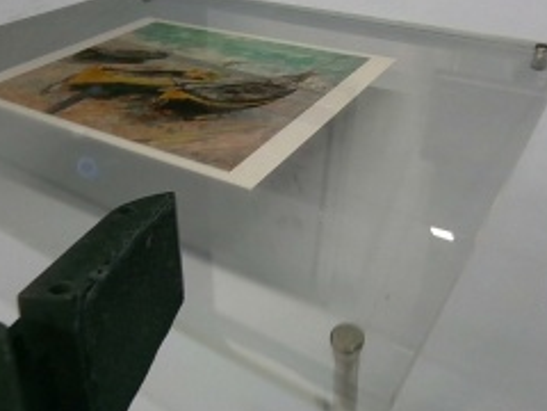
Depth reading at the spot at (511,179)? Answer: It's 21.0cm away.
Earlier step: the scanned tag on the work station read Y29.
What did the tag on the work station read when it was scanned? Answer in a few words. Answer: It read Y29
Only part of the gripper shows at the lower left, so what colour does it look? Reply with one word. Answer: Black
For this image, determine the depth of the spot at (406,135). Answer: About 23.9cm from the camera.
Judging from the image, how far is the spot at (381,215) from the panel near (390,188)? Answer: Best guess: 1.6cm.
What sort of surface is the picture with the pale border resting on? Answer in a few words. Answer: A clear, see-through panel
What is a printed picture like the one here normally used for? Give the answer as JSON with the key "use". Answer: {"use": "decoration or display"}
